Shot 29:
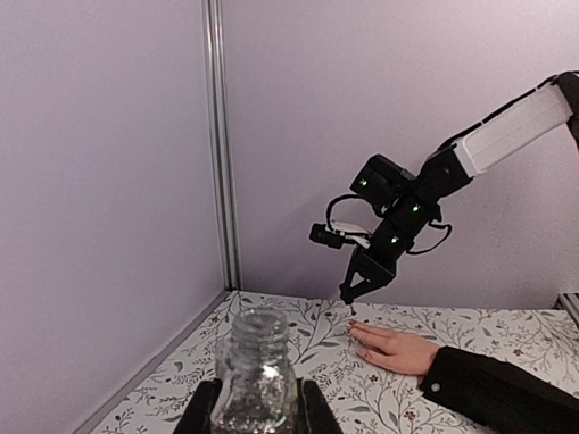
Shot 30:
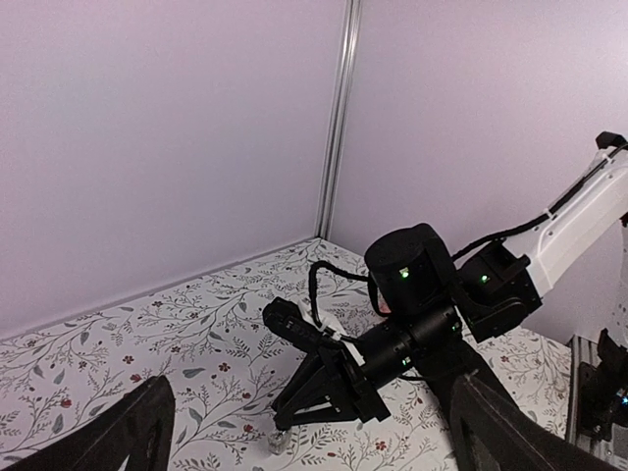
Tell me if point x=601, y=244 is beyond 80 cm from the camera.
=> No.
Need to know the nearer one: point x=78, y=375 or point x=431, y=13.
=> Point x=78, y=375.
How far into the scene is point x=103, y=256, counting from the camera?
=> 50.2 cm.
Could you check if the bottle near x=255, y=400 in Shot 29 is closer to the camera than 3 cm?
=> No.
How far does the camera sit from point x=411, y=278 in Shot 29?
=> 77.3 cm.
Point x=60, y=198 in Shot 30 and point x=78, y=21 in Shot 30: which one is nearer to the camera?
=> Point x=78, y=21 in Shot 30.
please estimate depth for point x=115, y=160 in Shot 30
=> 47.1 cm.
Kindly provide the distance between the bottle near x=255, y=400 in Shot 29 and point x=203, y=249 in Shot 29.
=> 70.8 cm.
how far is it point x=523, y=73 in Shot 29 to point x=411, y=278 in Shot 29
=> 46.6 cm.
